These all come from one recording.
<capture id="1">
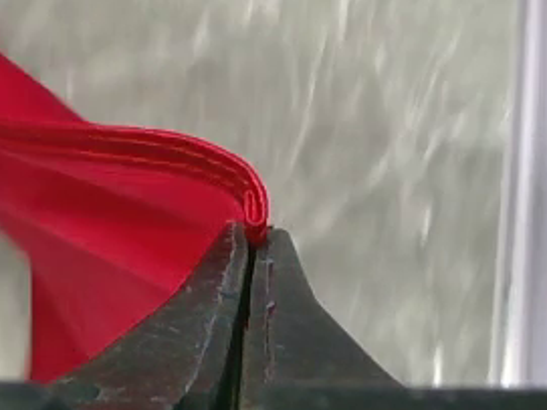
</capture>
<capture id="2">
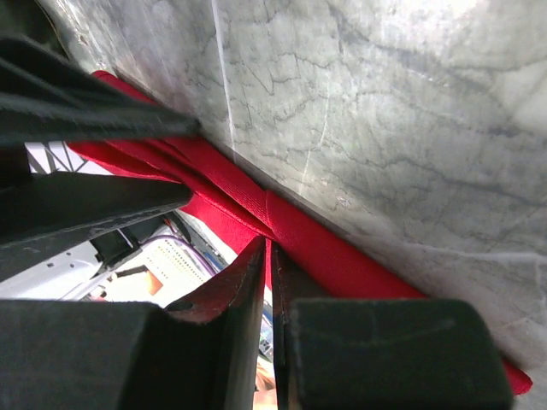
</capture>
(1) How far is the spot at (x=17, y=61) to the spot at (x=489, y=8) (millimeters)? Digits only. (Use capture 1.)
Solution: 384
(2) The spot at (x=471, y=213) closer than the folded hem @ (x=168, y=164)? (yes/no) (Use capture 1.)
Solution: no
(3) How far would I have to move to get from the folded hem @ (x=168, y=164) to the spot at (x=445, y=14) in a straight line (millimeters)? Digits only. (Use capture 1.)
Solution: 559
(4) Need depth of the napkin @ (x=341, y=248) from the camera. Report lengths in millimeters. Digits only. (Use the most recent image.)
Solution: 103
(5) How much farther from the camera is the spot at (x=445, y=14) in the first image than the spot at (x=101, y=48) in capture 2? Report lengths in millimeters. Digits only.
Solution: 459
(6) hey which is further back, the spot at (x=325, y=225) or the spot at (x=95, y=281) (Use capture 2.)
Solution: spot at (x=95, y=281)
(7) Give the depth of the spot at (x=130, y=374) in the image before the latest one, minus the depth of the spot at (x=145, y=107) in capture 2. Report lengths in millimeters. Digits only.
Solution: -53
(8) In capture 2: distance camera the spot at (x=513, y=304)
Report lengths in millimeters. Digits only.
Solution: 66
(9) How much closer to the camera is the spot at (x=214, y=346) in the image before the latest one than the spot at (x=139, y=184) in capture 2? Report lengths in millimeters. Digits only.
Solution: 63
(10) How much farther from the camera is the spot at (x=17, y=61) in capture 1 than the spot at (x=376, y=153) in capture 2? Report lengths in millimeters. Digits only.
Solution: 520
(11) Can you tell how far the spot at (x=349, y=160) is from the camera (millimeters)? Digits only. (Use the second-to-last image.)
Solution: 605
